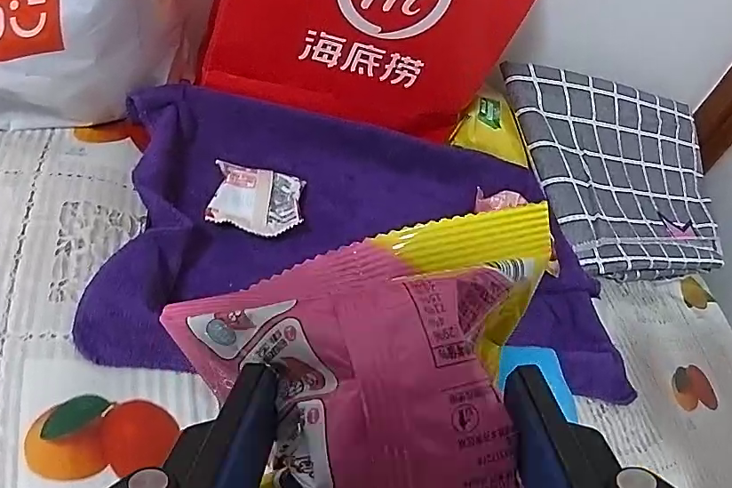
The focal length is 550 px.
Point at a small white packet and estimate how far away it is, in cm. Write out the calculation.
Pixel: (254, 200)
Edges: (216, 192), (299, 210)
Span in the image = sqrt((299 - 216)**2 + (210 - 192)**2) = 85 px
True span ~ 5.6 cm
Depth = focal length * true span / span in the image = 550 * 5.6 / 85 = 36.2 cm
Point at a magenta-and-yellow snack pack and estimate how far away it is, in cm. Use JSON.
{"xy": [387, 332], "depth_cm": 10.4}
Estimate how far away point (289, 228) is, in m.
0.37
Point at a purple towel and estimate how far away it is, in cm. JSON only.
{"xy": [367, 180], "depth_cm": 44.1}
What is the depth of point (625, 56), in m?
0.60
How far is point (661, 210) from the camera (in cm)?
59.1
